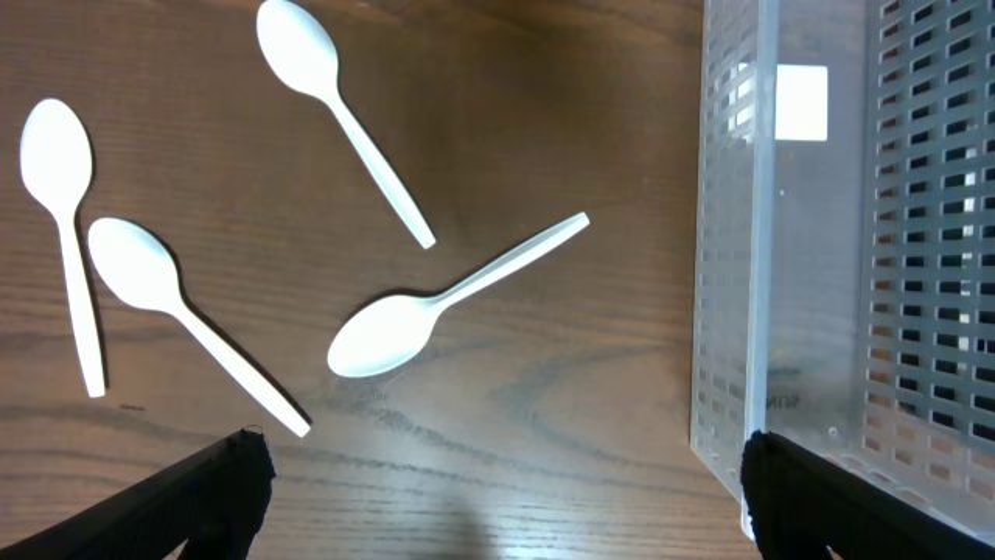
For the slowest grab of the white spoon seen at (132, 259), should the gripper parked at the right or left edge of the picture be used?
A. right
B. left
A
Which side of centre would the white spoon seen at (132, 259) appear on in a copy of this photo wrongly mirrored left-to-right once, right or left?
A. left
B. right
B
